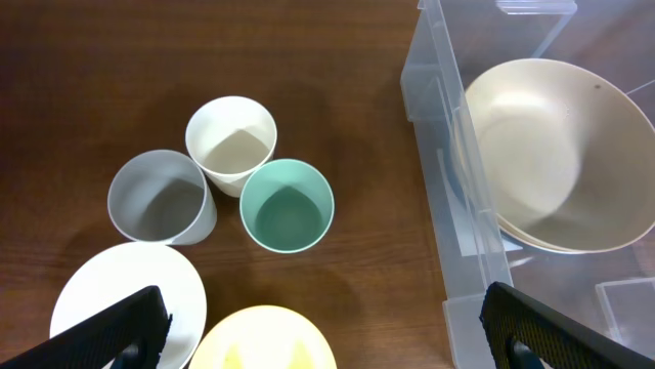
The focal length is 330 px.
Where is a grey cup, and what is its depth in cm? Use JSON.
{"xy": [160, 201], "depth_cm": 32.3}
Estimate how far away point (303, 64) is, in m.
0.418
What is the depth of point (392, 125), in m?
0.399
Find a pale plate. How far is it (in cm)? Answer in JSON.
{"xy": [133, 265], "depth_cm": 29.2}
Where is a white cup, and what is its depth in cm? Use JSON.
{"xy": [230, 128], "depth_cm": 33.1}
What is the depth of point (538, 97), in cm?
37.4
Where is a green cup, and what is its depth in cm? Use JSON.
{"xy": [288, 198], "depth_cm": 34.2}
